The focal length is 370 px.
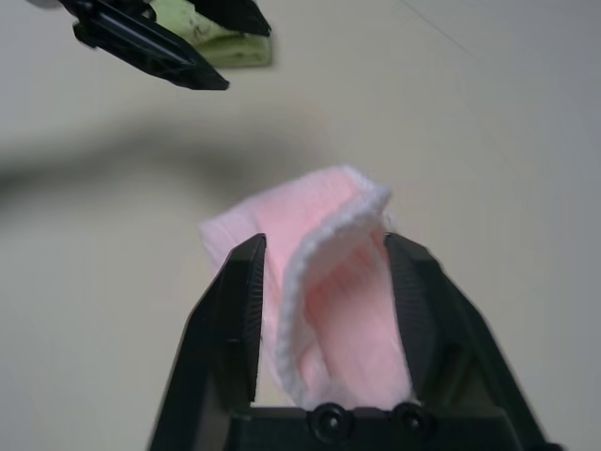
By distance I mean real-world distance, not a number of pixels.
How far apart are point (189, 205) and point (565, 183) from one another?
1.107 feet

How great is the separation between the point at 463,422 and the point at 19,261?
13.77 inches

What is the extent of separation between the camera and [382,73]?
15.87 inches

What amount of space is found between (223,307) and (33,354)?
26.2 cm

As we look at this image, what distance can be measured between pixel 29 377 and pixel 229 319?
263 millimetres

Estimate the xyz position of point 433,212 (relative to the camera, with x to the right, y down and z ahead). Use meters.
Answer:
(0.121, -0.011, 0.323)

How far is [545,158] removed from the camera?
0.339 meters

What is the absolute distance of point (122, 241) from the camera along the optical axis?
31.1cm

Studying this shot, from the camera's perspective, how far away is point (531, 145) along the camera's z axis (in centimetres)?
34.7

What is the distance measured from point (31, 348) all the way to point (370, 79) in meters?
0.394

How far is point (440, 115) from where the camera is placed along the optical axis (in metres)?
0.371

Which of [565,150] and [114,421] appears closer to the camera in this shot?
[114,421]

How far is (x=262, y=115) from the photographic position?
1.256 ft

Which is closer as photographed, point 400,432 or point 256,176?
point 400,432

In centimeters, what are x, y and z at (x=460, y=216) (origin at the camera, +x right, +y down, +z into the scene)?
(14.3, -0.7, 31.9)

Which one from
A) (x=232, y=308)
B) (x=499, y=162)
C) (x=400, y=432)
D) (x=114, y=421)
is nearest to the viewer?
(x=400, y=432)

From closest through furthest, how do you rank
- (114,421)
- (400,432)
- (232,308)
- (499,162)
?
1. (400,432)
2. (232,308)
3. (114,421)
4. (499,162)

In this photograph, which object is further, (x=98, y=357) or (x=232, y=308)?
(x=98, y=357)

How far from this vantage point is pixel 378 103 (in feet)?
1.259

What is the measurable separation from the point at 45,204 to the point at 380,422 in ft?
1.169

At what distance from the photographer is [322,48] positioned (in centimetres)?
42.7

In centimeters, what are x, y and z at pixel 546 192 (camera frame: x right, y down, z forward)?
(22.2, -2.9, 32.4)

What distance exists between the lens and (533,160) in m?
0.339
